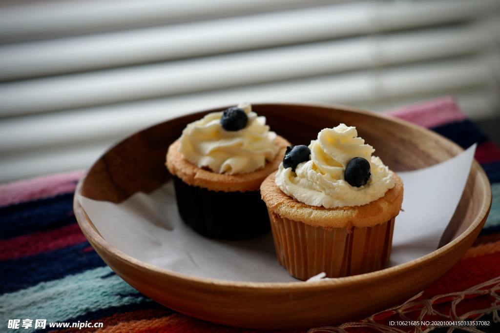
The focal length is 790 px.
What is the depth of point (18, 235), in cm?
49.7
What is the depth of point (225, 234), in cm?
48.7
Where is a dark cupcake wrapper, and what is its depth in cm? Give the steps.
Pixel: (221, 212)
Endpoints: (177, 200), (269, 224)
Size in the image = √((269 - 177)² + (224 - 200)²) = 95 px
Actual size ≈ 5.8 cm
Depth = focal length × actual size / size in the image = 790 × 5.8 / 95 = 48.2 cm
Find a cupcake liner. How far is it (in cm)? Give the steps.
Pixel: (330, 247)
Endpoints: (274, 245), (389, 250)
Size in the image = √((389 - 274)² + (250 - 245)²) = 115 px
Actual size ≈ 6.3 cm
Depth = focal length × actual size / size in the image = 790 × 6.3 / 115 = 43.3 cm
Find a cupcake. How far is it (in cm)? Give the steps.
Pixel: (332, 206)
Endpoints: (328, 276), (341, 124)
Size in the image = √((341 - 328)² + (276 - 124)²) = 153 px
Actual size ≈ 8.4 cm
Depth = focal length × actual size / size in the image = 790 × 8.4 / 153 = 43.4 cm
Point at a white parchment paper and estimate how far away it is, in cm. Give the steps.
Pixel: (258, 255)
Endpoints: (111, 244), (456, 205)
Size in the image = √((456 - 111)² + (244 - 205)²) = 347 px
Actual size ≈ 20.6 cm
Depth = focal length × actual size / size in the image = 790 × 20.6 / 347 = 46.9 cm
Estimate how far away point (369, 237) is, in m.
0.43
